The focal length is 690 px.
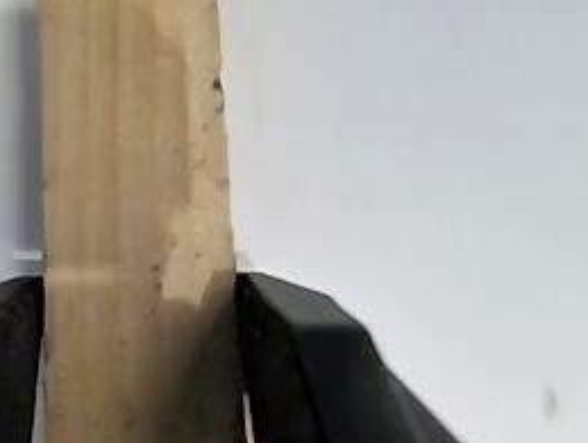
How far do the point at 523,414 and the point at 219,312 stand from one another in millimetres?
54

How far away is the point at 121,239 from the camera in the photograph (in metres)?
0.097

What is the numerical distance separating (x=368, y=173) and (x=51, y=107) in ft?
0.171

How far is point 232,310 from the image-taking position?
98mm

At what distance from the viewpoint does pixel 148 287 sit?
0.096m

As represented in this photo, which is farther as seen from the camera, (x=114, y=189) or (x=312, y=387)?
(x=114, y=189)

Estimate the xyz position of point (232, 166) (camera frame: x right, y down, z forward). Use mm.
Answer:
(-10, -9, 114)

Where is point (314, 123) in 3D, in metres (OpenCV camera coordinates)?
(0.003, -0.016, 0.118)

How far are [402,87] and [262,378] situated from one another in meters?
0.061

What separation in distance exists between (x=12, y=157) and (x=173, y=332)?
0.041 m

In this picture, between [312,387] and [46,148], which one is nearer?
[312,387]

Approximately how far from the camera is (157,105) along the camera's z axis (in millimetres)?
101

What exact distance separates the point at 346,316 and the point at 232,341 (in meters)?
0.023

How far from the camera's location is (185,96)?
0.336ft

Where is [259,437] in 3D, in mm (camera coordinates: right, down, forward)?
(-4, 27, 86)

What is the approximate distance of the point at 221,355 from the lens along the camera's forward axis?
96 mm

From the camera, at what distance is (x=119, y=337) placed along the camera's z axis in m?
0.093

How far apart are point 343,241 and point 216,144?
27 mm

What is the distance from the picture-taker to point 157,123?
101 millimetres

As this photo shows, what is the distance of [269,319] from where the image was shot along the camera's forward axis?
0.268 feet
